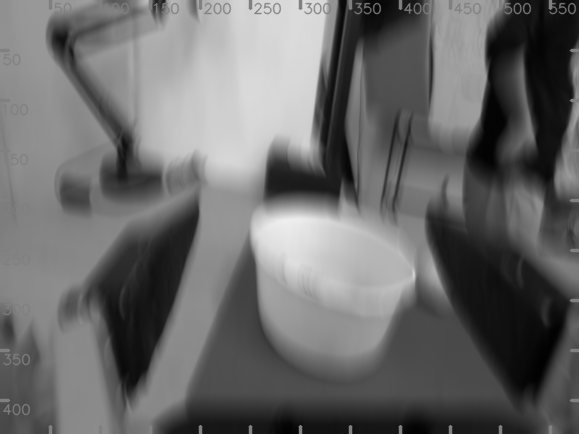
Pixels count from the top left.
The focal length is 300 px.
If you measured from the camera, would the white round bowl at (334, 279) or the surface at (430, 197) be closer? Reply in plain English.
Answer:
The white round bowl at (334, 279) and the surface at (430, 197) differ in depth, and the closer of them is the white round bowl at (334, 279).
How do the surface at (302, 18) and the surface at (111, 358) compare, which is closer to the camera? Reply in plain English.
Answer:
For the surface at (302, 18) versus the surface at (111, 358), closer to the camera is the surface at (111, 358).
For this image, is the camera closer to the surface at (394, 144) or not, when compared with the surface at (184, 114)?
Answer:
Nope
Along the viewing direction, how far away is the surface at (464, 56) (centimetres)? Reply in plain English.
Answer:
The scene depth at the surface at (464, 56) is 248.6 centimetres.
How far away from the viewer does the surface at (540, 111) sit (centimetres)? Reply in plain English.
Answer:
Seen from the camera, the surface at (540, 111) lies at a depth of 108.0 centimetres.
